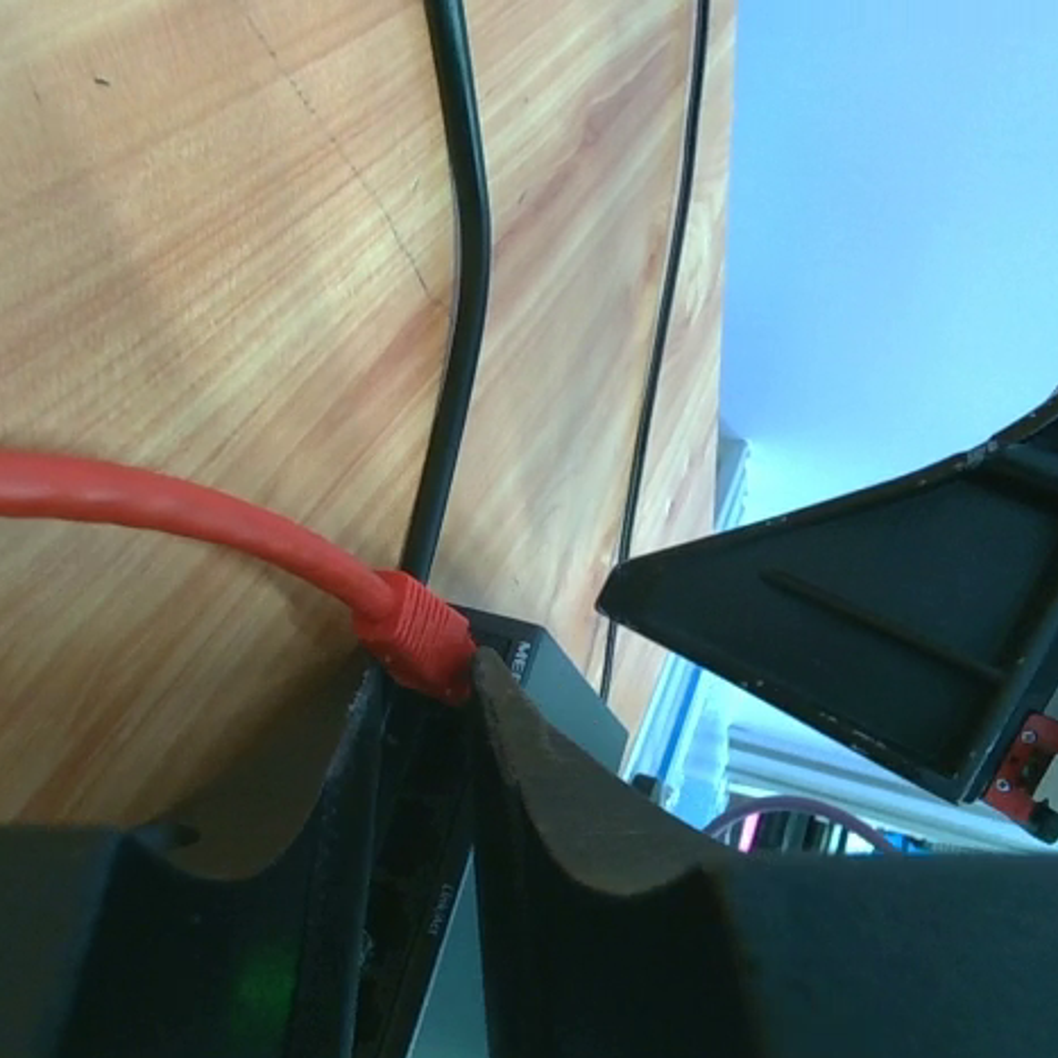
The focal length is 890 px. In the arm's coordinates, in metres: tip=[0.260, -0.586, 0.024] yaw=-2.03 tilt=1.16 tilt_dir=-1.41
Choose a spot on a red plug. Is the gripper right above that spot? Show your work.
Red plug: pixel (420, 640)
Where the gripper would land: (420, 671)
Error right in the image ≈ -0.006 m
Error up in the image ≈ 0.008 m
Image right, in the arm's axes = (cos(yaw), sin(yaw)) = (cos(-2.03), sin(-2.03)) = (-0.443, -0.896)
Image up, in the arm's axes = (-sin(yaw), cos(yaw)) = (0.896, -0.443)
Move = error right × image right + error up × image up = -0.006 × (-0.443, -0.896) + 0.008 × (0.896, -0.443) = (0.010, 0.002) m
New position = tip + move = (0.260, -0.586) + (0.010, 0.002) = (0.270, -0.584) m
Length of the move = √(0.010² + 0.002²) = 0.010 m
Lined up (within 0.02 m)? 0.010 < 0.02, so yes
